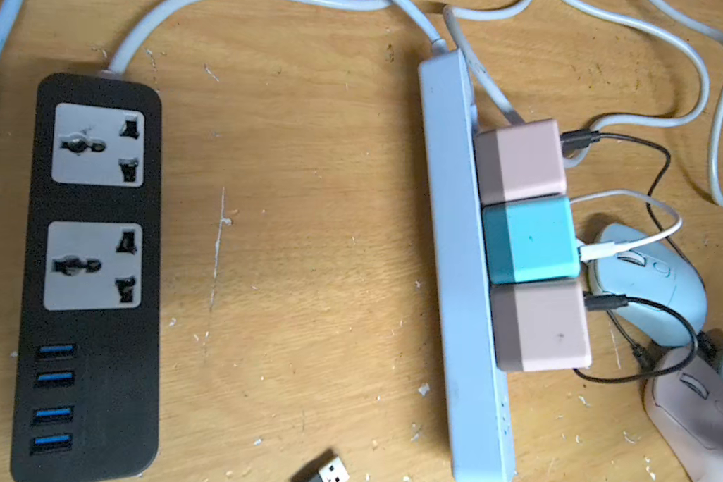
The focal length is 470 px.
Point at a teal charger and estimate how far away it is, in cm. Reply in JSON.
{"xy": [528, 239], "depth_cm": 24.3}
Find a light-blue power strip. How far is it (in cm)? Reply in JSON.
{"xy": [466, 283], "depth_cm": 24.5}
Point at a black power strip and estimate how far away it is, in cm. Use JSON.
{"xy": [89, 283], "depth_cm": 18.5}
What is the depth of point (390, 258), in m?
0.278
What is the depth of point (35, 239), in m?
0.181
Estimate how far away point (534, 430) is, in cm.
29.4
